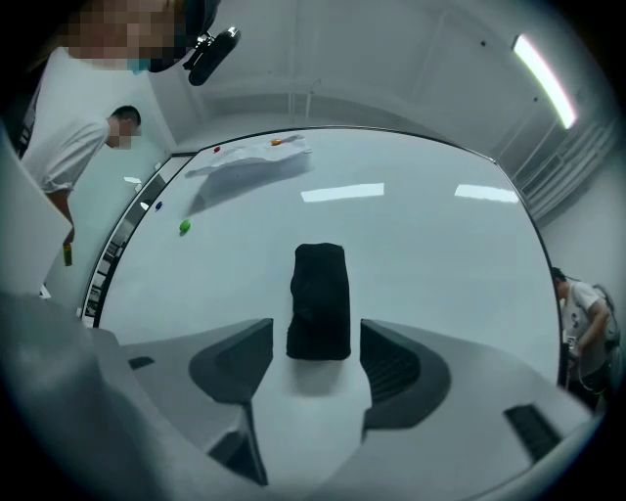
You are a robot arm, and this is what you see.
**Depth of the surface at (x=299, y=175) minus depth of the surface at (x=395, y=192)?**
5.5 centimetres

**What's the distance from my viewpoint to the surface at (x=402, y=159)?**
26.7 centimetres

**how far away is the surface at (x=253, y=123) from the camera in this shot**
155.6 centimetres

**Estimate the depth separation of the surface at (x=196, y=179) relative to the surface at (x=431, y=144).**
6.5 centimetres

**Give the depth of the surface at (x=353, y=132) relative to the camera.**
35.7 centimetres

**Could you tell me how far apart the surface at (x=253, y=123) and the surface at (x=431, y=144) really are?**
216.8 centimetres

